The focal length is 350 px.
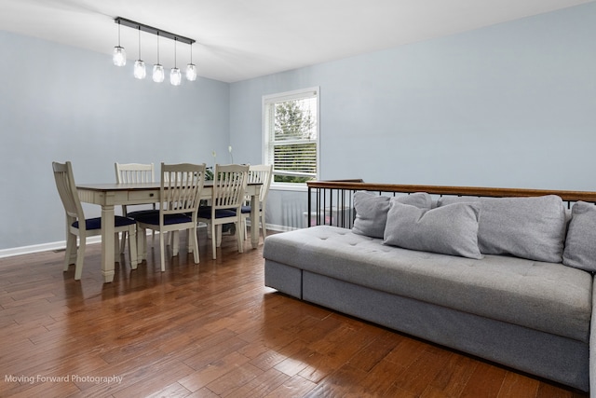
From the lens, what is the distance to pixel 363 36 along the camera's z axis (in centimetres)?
397

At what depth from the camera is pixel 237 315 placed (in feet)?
7.99

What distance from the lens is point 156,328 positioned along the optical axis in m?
2.23

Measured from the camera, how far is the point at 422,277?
2014 millimetres

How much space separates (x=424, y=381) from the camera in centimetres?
169

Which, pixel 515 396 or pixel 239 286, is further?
pixel 239 286

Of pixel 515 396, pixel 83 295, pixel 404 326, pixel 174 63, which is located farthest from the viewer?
pixel 174 63

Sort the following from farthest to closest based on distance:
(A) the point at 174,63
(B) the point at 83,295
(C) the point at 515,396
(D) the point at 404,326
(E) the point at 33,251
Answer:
1. (A) the point at 174,63
2. (E) the point at 33,251
3. (B) the point at 83,295
4. (D) the point at 404,326
5. (C) the point at 515,396

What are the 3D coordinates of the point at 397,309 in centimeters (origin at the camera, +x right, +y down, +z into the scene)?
(61, 68, 216)

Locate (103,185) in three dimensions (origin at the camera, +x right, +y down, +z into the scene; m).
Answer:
(-1.94, -0.13, 3.50)

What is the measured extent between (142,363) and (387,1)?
131 inches

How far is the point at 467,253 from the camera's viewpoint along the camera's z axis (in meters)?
2.20

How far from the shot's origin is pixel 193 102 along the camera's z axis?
573cm

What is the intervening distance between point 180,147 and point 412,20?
3800 millimetres

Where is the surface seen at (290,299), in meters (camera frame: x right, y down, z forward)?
(-0.06, 0.79, 2.75)

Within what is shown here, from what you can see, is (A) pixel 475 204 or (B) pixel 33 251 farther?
(B) pixel 33 251

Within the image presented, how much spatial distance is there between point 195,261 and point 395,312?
7.53ft

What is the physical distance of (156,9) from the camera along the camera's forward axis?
10.8 ft

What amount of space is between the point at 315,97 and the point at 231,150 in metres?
1.91

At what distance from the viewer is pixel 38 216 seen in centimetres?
420

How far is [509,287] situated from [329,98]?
377 cm

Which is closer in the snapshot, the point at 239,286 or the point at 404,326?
the point at 404,326

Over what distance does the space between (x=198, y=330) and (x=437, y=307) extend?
57.1 inches
